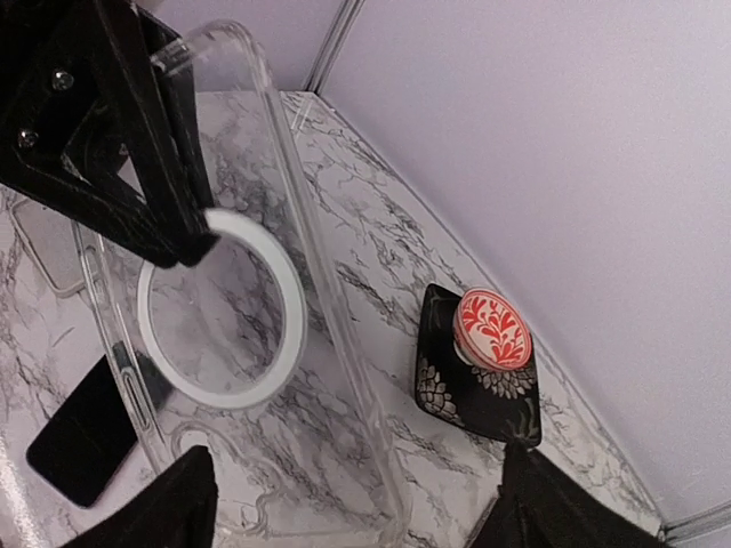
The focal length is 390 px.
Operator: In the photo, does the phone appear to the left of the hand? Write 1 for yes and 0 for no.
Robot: 1
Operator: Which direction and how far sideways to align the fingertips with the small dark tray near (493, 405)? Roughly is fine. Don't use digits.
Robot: right by seventeen centimetres
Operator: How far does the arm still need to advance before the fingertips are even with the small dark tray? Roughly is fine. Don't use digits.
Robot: twenty-seven centimetres
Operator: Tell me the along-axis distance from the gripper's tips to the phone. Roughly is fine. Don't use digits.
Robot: nine centimetres
